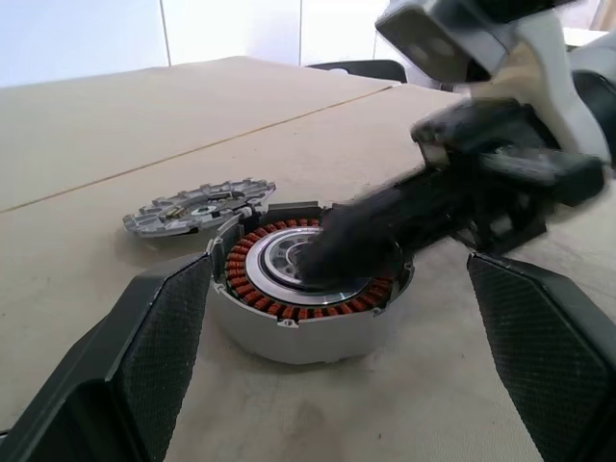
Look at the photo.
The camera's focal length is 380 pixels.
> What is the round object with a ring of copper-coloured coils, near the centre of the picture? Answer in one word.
Motor
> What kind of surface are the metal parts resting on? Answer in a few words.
A beige tabletop
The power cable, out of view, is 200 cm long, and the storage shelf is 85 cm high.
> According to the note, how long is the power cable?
The power cable is 200 cm long.
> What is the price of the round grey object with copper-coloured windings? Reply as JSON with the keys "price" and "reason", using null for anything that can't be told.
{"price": null, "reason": "The photo does not show what it costs."}
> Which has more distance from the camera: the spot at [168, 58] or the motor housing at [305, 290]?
The spot at [168, 58] lies farther out.
